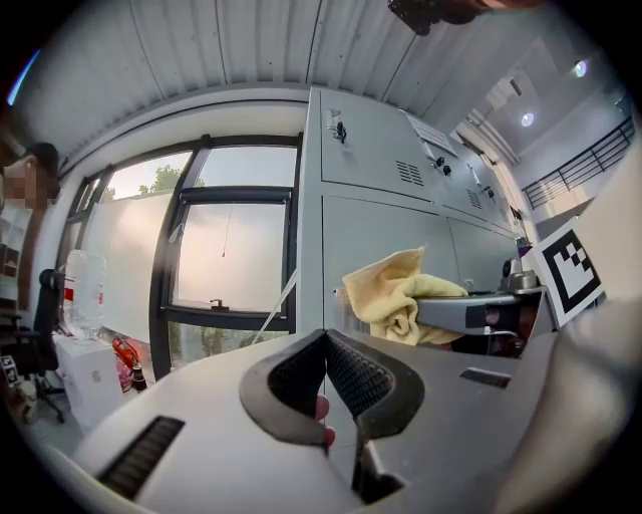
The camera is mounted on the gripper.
Q1. When you look at this photo, can you tell me which of the two, pixel (340, 158) or pixel (201, 233), is positioned farther away from the camera that took it?
A1. pixel (201, 233)

Q2. does pixel (435, 183) exceed 80 cm in distance from the camera
A2. No

Q3. Depth of pixel (215, 300) from the viewer? Use centimeters. Just the number.
A3. 76.7

Q4. Judging from the image, how far is pixel (201, 233) from pixel (215, 300)? Use centimeters. Just the number.
A4. 45.2

Q5. Pixel (252, 328): less than 120 cm from camera?
A5. Yes

Q6. Find which of pixel (348, 180) and pixel (371, 287) lies farther from the camera.
A6. pixel (348, 180)

Q7. Kindly provide the distance between pixel (435, 183) and pixel (371, 287). Use centimeters. Just the number.
A7. 36.0

